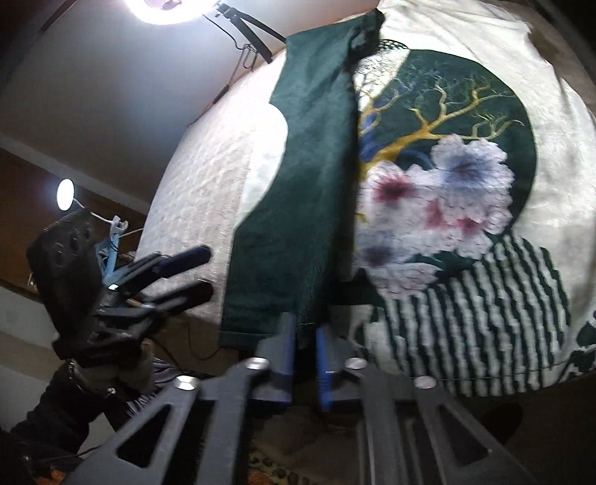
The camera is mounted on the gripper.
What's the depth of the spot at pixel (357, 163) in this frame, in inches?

Looks like 5.7 inches.

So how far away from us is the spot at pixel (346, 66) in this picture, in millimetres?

That's 183 millimetres.

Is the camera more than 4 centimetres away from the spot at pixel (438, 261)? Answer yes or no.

yes

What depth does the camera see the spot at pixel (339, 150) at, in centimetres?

The depth is 14.5 centimetres.

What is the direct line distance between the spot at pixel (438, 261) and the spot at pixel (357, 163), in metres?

I'd say 0.086 metres.

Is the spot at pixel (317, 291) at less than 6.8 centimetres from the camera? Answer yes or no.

no

